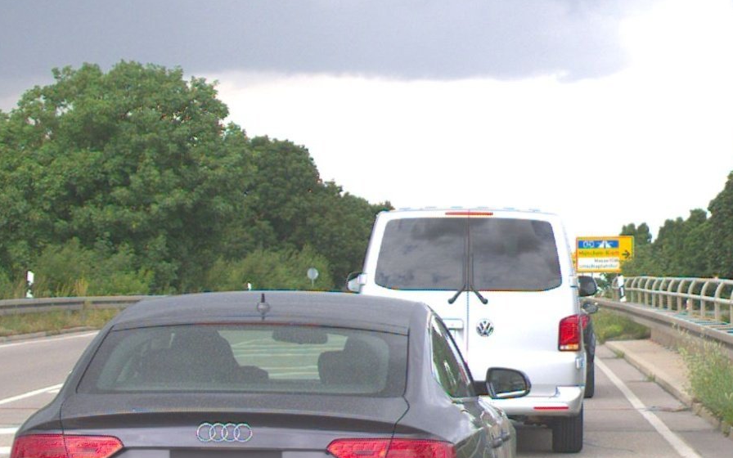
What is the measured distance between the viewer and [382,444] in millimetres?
9487

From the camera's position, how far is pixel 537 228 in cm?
2171

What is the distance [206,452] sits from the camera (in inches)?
378

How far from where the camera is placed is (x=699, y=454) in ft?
72.4

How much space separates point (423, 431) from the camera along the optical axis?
9.57 meters
